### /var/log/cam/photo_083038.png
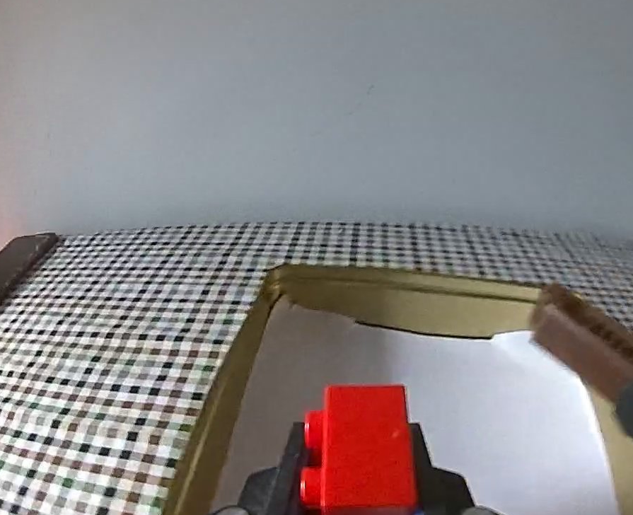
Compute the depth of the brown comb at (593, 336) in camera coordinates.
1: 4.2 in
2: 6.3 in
1
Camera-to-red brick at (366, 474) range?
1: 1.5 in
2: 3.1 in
2
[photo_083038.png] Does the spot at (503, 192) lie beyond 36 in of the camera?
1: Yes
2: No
2
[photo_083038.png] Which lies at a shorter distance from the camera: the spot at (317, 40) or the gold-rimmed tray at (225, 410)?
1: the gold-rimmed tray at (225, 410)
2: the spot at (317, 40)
1
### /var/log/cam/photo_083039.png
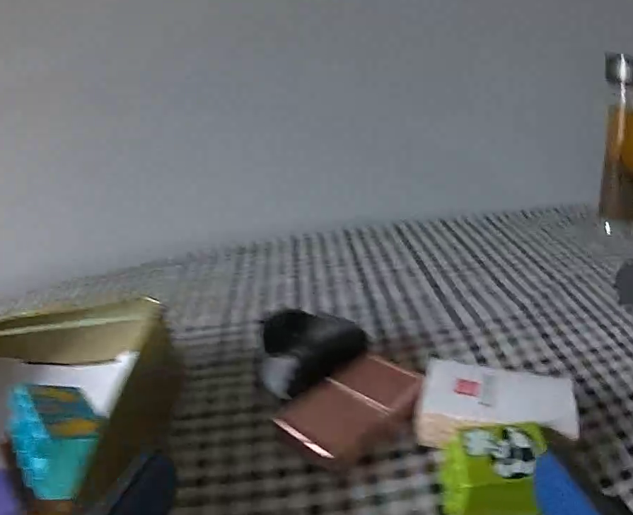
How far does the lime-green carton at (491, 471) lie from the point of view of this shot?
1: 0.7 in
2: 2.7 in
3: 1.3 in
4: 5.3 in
4
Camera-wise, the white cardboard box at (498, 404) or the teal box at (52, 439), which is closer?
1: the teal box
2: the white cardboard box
1
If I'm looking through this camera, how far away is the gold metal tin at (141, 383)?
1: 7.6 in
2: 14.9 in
1
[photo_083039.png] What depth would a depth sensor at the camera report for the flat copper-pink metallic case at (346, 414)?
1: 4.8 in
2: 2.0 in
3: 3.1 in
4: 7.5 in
4
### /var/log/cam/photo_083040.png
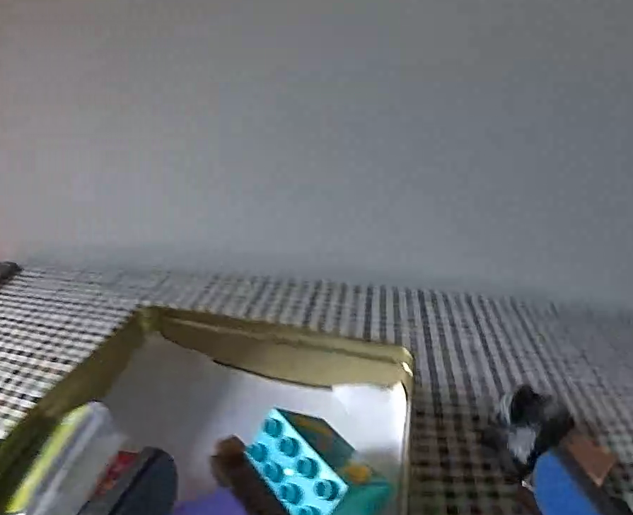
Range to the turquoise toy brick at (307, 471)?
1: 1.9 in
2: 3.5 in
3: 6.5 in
3
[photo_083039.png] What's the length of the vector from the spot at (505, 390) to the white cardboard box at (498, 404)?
0.4 in
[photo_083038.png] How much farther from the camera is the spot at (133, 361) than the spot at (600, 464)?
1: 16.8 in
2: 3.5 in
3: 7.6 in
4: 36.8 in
2
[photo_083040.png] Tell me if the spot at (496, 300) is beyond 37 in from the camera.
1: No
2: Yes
1
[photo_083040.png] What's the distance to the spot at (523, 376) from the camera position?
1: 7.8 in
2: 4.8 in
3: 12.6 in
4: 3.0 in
3
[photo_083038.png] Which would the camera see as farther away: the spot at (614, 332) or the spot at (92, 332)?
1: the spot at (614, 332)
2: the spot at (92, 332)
2
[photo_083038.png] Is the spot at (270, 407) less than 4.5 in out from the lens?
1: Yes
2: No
2
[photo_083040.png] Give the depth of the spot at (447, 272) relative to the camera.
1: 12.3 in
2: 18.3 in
2
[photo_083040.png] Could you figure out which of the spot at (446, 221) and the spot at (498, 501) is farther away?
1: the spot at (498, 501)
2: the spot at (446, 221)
2
